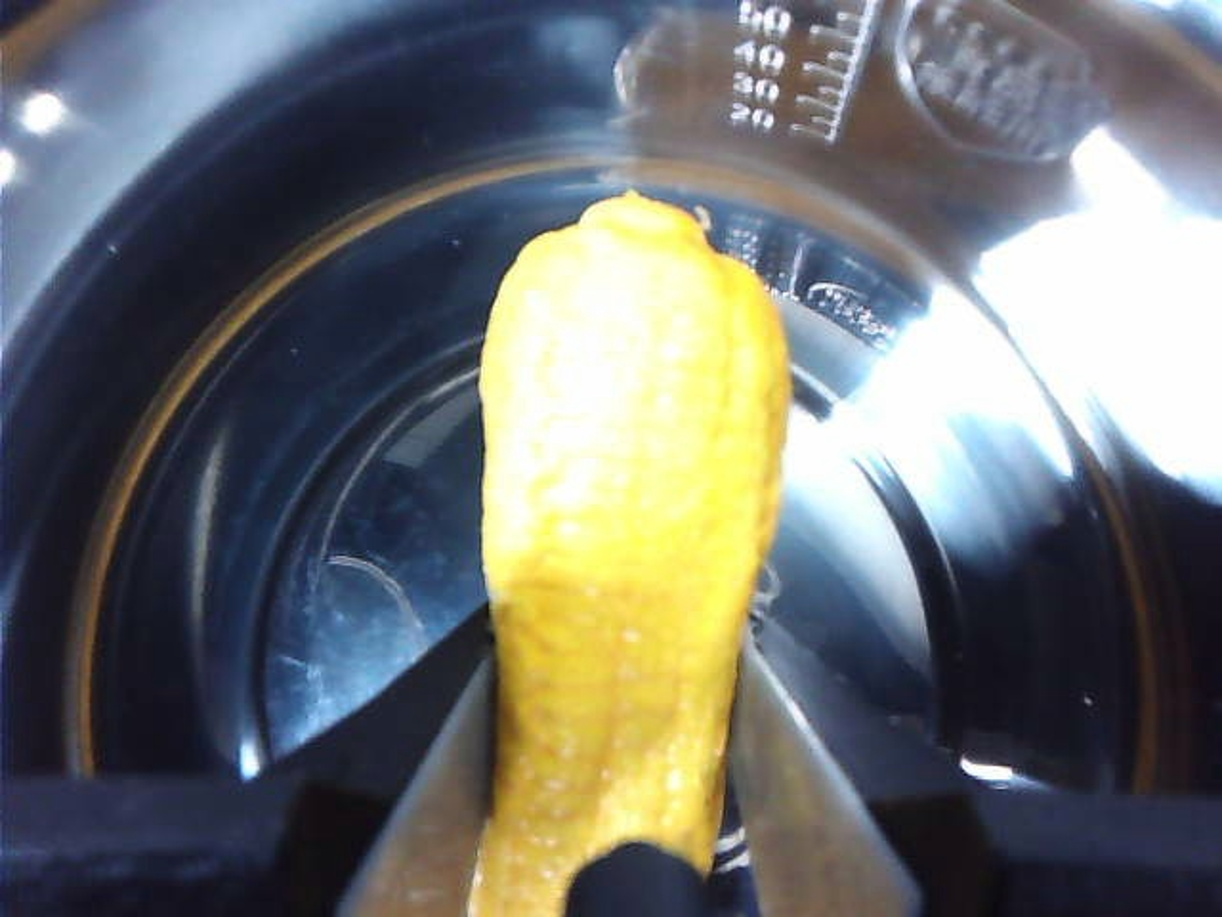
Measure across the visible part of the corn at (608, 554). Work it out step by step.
True size ≈ 3.4 cm
Edges: (483, 552), (764, 558)
Apparent size = √((764 - 483)² + (558 - 552)²) = 281 px
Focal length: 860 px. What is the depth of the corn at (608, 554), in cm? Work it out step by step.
Distance = focal length · true size / apparent size = 860 · 3.4 / 281 = 10.4 cm
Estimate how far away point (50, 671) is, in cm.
14.2
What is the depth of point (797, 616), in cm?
16.9
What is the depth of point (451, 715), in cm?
9.4
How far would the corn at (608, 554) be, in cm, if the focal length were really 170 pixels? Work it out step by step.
Distance = focal length · true size / apparent size = 170 · 3.4 / 281 = 2.1 cm
